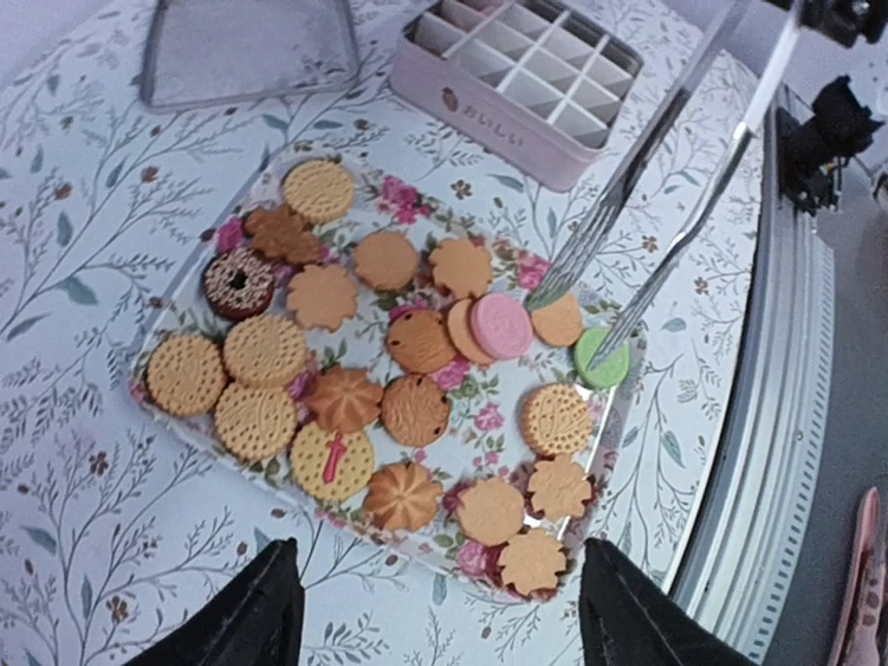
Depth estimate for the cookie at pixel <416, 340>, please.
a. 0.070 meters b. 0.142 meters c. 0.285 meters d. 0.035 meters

c

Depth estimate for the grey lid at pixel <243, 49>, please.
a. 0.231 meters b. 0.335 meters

b

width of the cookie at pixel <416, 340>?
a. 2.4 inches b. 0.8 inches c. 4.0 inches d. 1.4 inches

d

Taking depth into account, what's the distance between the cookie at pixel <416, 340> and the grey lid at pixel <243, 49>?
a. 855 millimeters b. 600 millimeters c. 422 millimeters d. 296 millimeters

d

